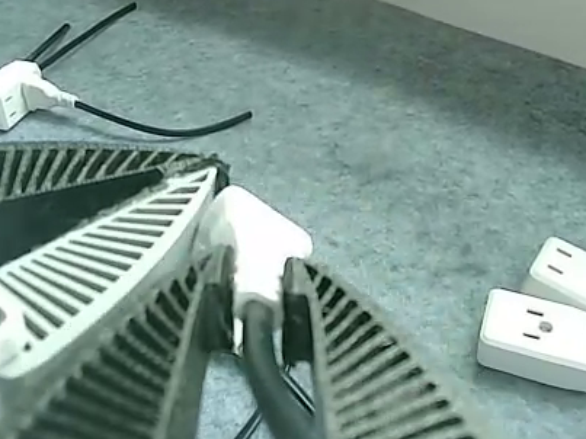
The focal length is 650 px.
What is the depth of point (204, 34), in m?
0.525
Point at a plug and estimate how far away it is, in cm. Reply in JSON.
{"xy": [534, 339], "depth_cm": 26.4}
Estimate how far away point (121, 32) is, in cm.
53.3
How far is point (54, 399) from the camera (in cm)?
8.2
